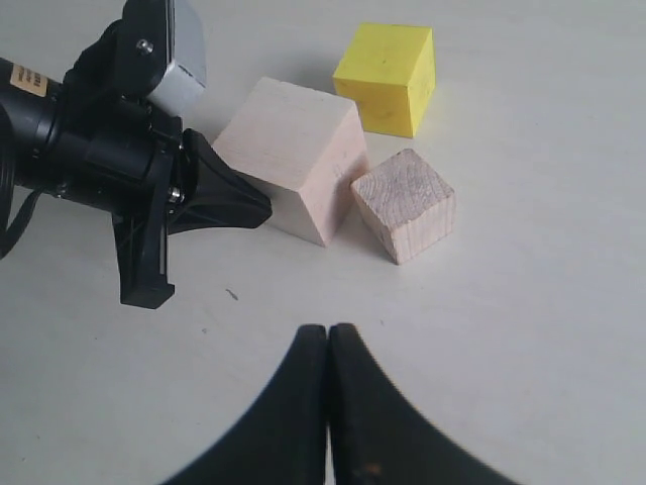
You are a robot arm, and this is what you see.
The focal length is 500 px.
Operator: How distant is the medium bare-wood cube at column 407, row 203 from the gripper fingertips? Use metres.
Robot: 0.211 m, roughly.
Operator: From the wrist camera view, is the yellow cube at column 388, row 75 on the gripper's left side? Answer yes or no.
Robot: no
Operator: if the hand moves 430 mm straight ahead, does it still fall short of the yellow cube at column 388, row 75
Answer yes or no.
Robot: no
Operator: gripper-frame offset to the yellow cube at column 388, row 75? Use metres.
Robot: Move the gripper 0.051 m right, 0.047 m up and 0.278 m forward.
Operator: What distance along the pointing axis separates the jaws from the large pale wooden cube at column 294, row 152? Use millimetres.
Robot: Looks like 219 mm.
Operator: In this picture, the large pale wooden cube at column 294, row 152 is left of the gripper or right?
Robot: My answer: left.
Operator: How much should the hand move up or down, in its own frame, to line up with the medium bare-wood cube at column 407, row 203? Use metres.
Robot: Move 0.026 m down.
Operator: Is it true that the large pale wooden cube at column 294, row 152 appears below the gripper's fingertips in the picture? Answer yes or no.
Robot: No.
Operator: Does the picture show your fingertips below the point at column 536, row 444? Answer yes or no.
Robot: No.
